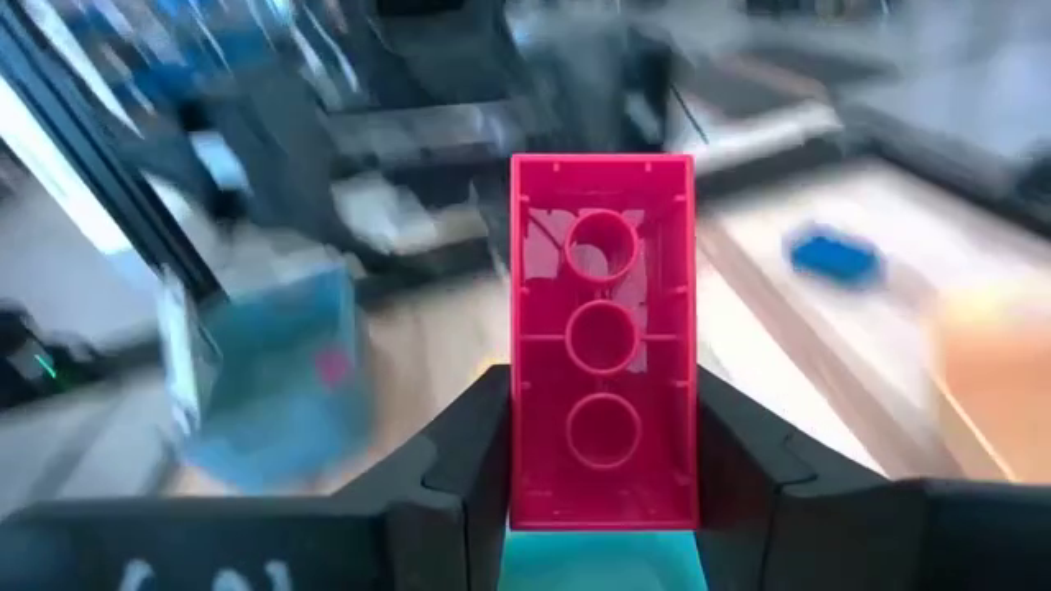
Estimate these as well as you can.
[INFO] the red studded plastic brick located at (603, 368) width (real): 1.2 inches
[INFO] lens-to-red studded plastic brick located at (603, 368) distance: 3.8 inches
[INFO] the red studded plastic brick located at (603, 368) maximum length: 2.6 inches
